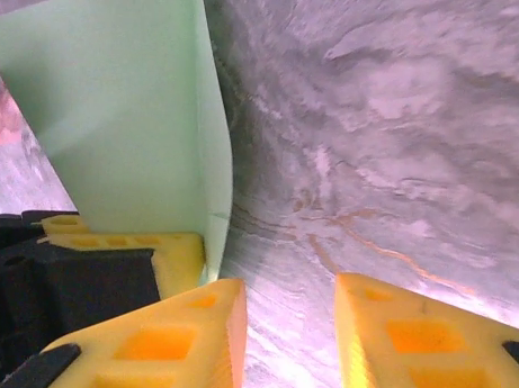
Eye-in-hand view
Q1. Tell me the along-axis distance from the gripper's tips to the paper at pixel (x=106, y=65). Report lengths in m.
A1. ~0.087 m.

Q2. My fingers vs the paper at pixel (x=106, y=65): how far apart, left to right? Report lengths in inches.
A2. 2.6 in to the left.

